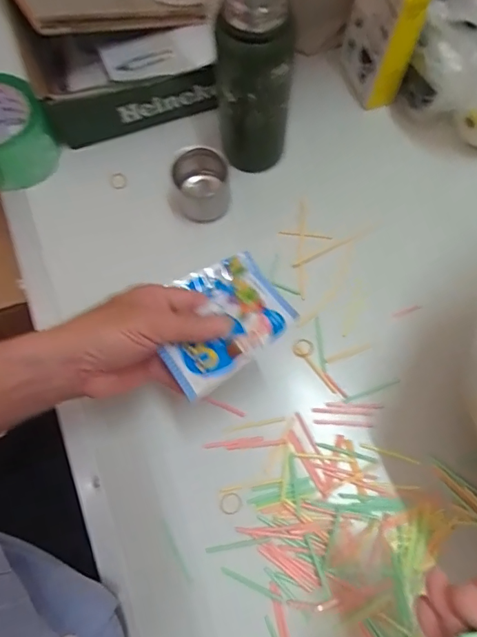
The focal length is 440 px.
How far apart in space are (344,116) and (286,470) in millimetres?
430

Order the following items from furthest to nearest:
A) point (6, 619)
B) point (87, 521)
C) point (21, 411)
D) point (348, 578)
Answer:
point (87, 521), point (348, 578), point (21, 411), point (6, 619)

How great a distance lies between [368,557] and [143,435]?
0.802 feet

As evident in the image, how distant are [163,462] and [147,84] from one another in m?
0.399

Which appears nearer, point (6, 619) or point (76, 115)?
point (6, 619)

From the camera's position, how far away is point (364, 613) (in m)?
0.367

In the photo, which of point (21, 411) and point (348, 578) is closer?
point (21, 411)

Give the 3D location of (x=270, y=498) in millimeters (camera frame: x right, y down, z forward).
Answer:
(31, 176, 410)

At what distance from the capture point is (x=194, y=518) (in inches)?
16.30

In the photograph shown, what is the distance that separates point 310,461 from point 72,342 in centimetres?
24.7

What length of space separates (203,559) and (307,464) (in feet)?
0.437

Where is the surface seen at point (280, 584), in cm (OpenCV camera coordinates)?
(3.9, 24.7, 38.2)

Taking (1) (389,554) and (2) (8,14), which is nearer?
(1) (389,554)

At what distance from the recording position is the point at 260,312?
1.140ft

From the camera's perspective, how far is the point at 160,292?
0.367m

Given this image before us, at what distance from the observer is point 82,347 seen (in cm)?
32.4

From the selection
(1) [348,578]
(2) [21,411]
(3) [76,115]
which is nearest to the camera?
(2) [21,411]

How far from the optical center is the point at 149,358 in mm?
341

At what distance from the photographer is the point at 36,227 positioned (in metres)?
0.597

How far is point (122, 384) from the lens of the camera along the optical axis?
1.139 ft

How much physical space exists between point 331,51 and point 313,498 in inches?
21.54

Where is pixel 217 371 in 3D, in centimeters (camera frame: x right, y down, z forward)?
(-1.6, 4.2, 33.3)

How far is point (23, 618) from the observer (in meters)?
0.271
